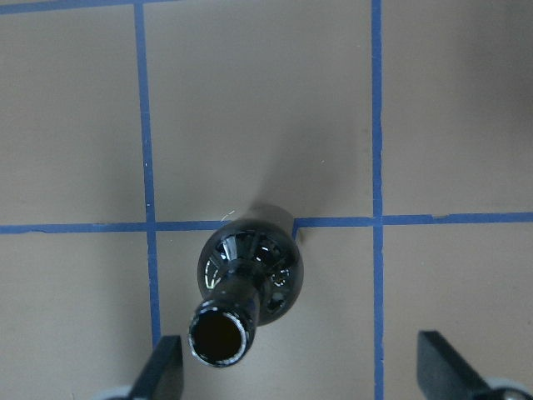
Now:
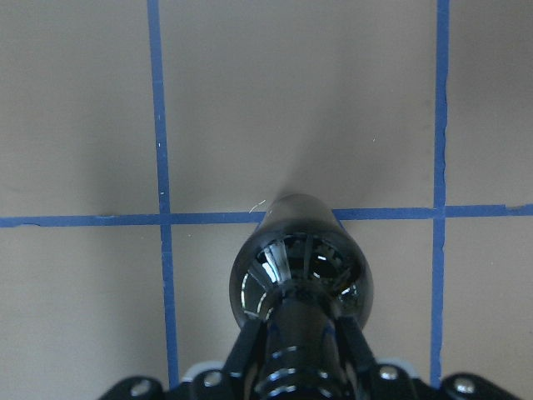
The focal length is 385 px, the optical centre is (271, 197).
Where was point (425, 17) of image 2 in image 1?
[363, 61]
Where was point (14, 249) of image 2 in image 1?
[22, 252]
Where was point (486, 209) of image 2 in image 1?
[416, 218]
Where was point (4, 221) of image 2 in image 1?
[14, 228]
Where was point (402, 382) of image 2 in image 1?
on the gripper
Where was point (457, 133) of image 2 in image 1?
[391, 156]
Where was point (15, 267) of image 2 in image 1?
[23, 267]
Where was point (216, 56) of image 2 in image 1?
[193, 91]
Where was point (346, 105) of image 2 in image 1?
[300, 132]
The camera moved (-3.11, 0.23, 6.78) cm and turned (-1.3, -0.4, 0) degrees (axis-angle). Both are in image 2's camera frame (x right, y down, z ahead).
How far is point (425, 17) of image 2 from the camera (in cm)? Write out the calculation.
Same point in image 1: (363, 61)
Lens distortion: small
With the camera's turn undone = (363, 61) rotated by (1.3, 0.4, 0) degrees = (367, 51)
Disparity in x = 367 − 425 = -58 px
Pixels from centre = 367 − 271 = 96 px
Depth = (focal length × move right − pixels from centre × move ahead) / disparity = (385 × (-3.11) − 96 × 6.78) / (-58) = (-1197.35 − 650.88) / (-58) = -1848.23 / (-58) = 31.9 cm
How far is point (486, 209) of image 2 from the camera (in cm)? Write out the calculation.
Same point in image 1: (416, 218)
Lens distortion: small
With the camera's turn undone = (416, 218) rotated by (1.3, 0.4, 0) degrees = (419, 209)
Disparity in x = 419 − 486 = -67 px
Pixels from centre = 419 − 271 = 148 px
Depth = (focal length × move right − pixels from centre × move ahead) / disparity = (385 × (-3.11) − 148 × 6.78) / (-67) = (-1197.35 − 1003.44) / (-67) = -2200.79 / (-67) = 32.8 cm
